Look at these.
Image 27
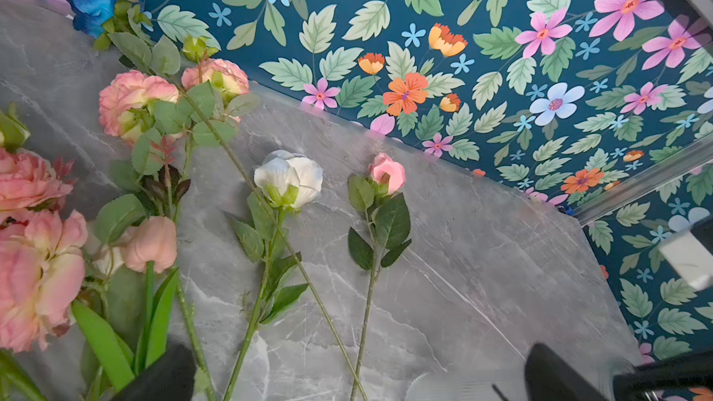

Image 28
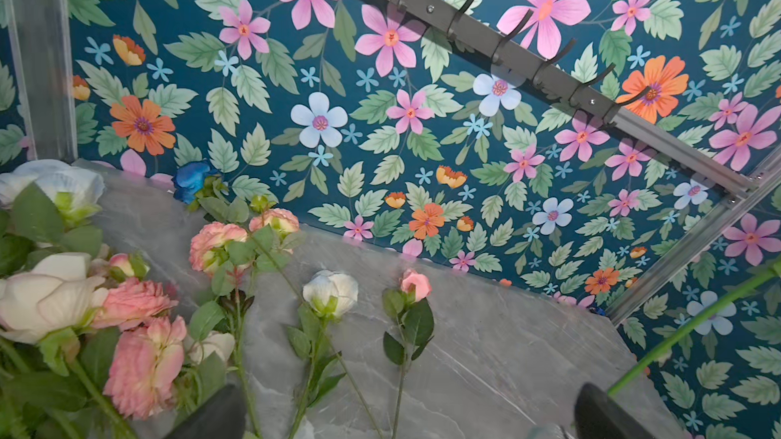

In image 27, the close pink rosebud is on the left.
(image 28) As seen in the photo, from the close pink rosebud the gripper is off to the right.
